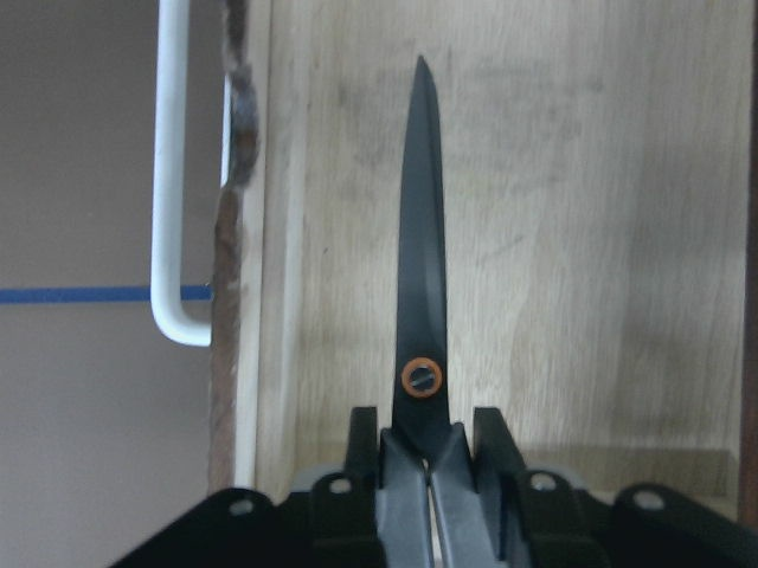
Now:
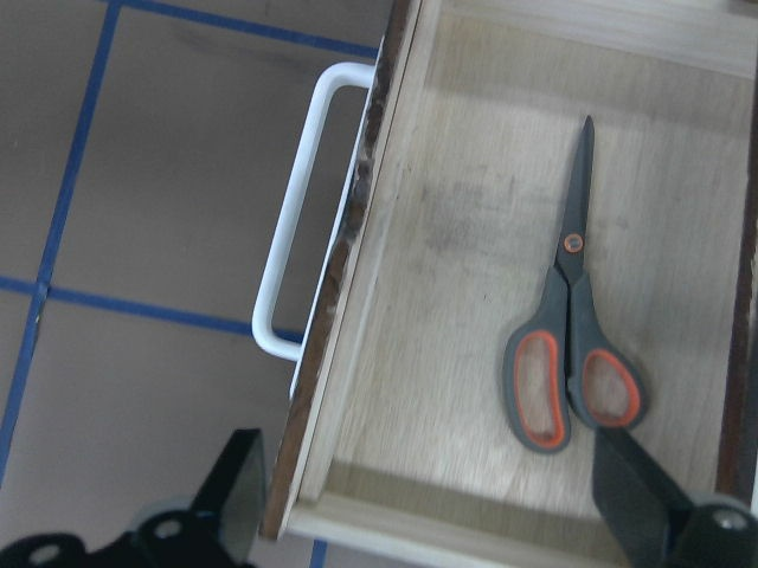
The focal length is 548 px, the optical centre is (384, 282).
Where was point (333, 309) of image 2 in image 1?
[235, 284]
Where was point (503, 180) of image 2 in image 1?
[438, 56]
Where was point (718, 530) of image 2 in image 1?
on the gripper
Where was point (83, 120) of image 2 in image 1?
out of view
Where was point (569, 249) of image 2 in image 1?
moved
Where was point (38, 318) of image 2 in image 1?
out of view
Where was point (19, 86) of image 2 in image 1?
out of view
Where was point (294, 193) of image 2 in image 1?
[165, 131]
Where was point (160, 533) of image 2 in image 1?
on the gripper
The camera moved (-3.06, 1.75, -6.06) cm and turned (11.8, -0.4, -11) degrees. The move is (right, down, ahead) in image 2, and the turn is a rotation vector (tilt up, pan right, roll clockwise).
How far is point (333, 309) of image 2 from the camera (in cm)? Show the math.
Same point in image 1: (235, 284)
Lens distortion: small
With the camera's turn undone = (235, 284) rotated by (-11.8, 0.4, 11) degrees = (228, 369)
Parallax in x = 228 - 333 = -105 px
Pixels from centre = 228 - 384 = -156 px
Depth = (focal length · move right - pixels from centre · move ahead) / parallax = (548 · (-3.06) - (-156) · (-6.06)) / (-105) = (-1676.88 - 945.36) / (-105) = -2622.24 / (-105) = 25.0 cm
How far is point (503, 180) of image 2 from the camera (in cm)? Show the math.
Same point in image 1: (438, 56)
Lens distortion: small
With the camera's turn undone = (438, 56) rotated by (-11.8, 0.4, 11) degrees = (468, 192)
Parallax in x = 468 - 503 = -35 px
Pixels from centre = 468 - 384 = 84 px
Depth = (focal length · move right - pixels from centre · move ahead) / parallax = (548 · (-3.06) - 84 · (-6.06)) / (-35) = (-1676.88 - (-509.04)) / (-35) = -1167.84 / (-35) = 33.4 cm
